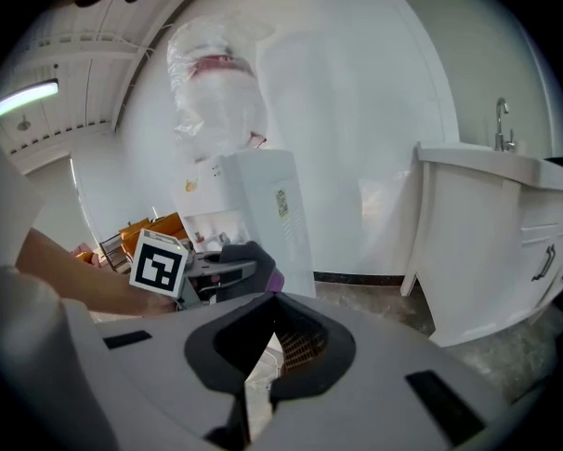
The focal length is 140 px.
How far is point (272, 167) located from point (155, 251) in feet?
0.91

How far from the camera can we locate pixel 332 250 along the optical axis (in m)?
0.80

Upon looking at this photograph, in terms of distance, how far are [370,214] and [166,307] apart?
2.579ft

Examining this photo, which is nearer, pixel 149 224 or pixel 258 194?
pixel 258 194

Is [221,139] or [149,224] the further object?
[149,224]

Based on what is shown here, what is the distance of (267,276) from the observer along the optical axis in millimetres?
258

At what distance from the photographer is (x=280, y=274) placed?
0.922ft

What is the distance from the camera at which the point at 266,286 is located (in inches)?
10.05

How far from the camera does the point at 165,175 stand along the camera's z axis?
120.9 cm

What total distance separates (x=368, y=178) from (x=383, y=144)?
16.1cm

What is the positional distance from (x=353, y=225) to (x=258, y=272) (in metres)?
0.61

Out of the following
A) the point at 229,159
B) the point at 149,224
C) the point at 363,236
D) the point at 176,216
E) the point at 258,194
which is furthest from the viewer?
the point at 176,216

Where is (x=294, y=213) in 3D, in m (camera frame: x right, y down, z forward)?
(0.037, -0.035, 0.409)

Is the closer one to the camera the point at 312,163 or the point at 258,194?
the point at 258,194

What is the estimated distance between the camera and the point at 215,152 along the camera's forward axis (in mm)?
311

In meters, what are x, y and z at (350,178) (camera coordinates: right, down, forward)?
(0.321, -0.218, 0.594)

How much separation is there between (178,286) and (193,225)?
0.872 ft

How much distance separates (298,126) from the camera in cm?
57.3

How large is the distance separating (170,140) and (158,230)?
83.7cm

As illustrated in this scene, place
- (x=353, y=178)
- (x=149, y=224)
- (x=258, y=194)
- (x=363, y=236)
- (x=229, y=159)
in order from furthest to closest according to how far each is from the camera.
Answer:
(x=149, y=224) → (x=363, y=236) → (x=353, y=178) → (x=258, y=194) → (x=229, y=159)

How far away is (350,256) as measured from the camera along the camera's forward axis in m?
0.77

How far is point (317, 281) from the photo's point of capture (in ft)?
3.15

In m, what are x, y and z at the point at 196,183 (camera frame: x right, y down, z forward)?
(-0.180, -0.088, 0.262)
